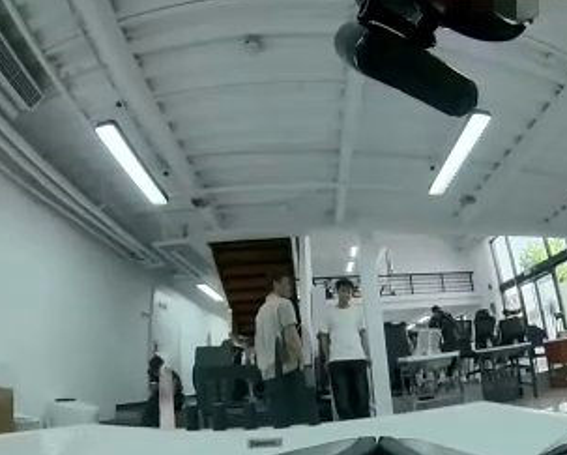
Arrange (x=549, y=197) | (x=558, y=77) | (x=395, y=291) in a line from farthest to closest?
(x=395, y=291) > (x=549, y=197) > (x=558, y=77)

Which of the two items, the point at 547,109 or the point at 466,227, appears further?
the point at 466,227

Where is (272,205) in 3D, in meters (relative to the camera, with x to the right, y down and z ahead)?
(-0.150, -0.297, 3.893)

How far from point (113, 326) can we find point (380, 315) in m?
3.676

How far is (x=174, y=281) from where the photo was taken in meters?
5.420

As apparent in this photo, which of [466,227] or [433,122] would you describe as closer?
[433,122]

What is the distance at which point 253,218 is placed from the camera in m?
4.056

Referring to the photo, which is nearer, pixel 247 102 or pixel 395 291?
pixel 247 102

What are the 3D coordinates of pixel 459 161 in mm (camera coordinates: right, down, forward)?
(1629, -712, 2403)

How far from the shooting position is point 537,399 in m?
2.088

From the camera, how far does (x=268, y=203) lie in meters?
3.853

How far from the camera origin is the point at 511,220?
3595 millimetres

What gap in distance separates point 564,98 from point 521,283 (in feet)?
11.957

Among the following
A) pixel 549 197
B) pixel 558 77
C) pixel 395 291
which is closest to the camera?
pixel 558 77

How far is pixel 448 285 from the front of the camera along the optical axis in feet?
14.665

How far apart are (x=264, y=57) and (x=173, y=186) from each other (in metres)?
1.904

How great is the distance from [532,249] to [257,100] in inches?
200.95

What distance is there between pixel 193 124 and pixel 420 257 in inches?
165.85

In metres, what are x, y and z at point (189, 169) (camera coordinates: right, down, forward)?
(-1.010, -0.632, 3.204)

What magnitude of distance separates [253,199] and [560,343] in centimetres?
480.5

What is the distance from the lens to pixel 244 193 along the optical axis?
368.3cm

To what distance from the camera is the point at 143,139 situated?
283.1 centimetres

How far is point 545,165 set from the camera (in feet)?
8.296
